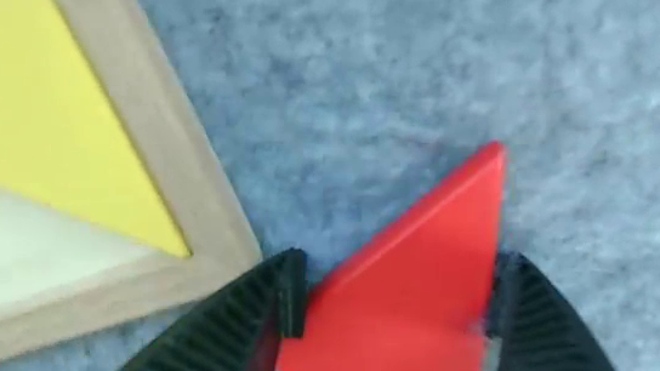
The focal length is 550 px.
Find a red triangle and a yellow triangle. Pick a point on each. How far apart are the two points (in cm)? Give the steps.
Red triangle: at (388, 357), depth ≈ 12.3 cm
Yellow triangle: at (27, 121), depth ≈ 12.7 cm
Gap across the image ≈ 9.8 cm
Depth gap = 12.7 − 12.3 = 0.4 cm
Total distance = √(gap across the image² + depth gap²) = √(9.8² + 0.4²) = 9.8 cm
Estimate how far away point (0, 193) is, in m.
0.137
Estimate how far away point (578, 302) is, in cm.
12.8
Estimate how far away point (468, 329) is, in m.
0.118
